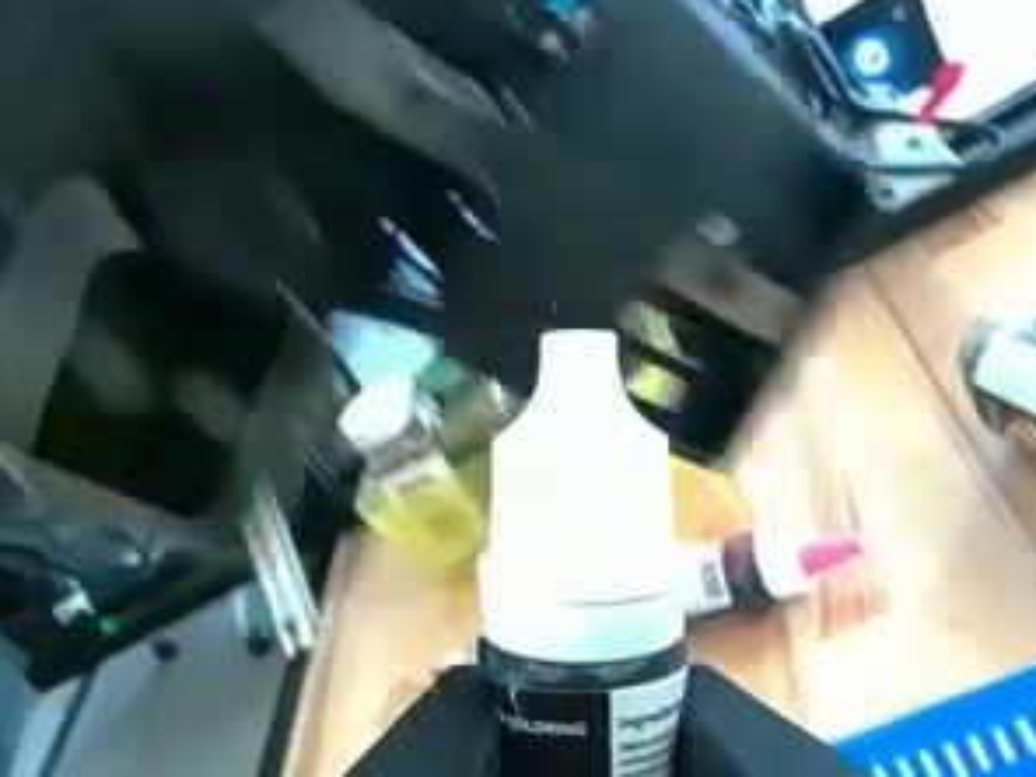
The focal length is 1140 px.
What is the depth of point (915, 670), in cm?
41.5
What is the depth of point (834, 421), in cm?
55.7
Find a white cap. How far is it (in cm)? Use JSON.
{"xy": [575, 568], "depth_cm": 8.9}
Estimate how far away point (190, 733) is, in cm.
258.6
